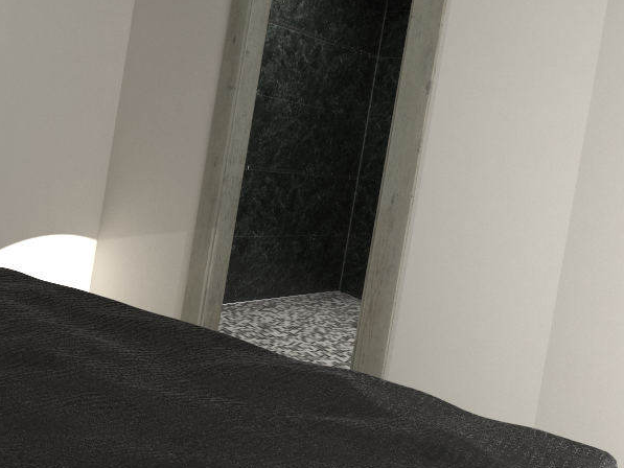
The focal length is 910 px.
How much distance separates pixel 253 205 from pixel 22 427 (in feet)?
17.9

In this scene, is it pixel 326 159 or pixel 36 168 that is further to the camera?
pixel 326 159

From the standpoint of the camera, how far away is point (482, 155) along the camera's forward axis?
4.07m

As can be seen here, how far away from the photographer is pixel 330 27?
25.0 ft

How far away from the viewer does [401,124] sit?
431cm

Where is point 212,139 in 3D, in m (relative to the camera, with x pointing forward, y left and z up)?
(5.24, 0.55, 0.54)

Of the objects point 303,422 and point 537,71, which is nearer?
point 303,422

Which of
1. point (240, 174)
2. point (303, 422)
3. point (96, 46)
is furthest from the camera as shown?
point (96, 46)

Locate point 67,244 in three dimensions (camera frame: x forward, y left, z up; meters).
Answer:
(5.79, 1.47, -0.06)

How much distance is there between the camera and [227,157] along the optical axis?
5.16 m

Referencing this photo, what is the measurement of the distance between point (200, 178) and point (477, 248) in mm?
1889

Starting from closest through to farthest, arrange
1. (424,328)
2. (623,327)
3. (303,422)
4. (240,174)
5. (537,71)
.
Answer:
(303,422) < (623,327) < (537,71) < (424,328) < (240,174)

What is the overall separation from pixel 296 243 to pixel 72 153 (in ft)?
8.44

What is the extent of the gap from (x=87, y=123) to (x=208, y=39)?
0.96 meters

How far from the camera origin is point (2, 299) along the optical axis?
9.10ft

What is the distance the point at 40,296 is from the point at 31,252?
2.80m

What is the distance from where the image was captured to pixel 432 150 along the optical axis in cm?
421

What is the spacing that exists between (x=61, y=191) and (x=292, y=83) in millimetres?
2324

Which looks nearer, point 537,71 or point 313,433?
point 313,433

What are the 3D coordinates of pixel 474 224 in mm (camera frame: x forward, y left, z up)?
(4094, -734, 44)

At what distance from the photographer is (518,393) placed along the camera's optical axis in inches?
157

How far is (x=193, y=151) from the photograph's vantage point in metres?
5.37

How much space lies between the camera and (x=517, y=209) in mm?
3973
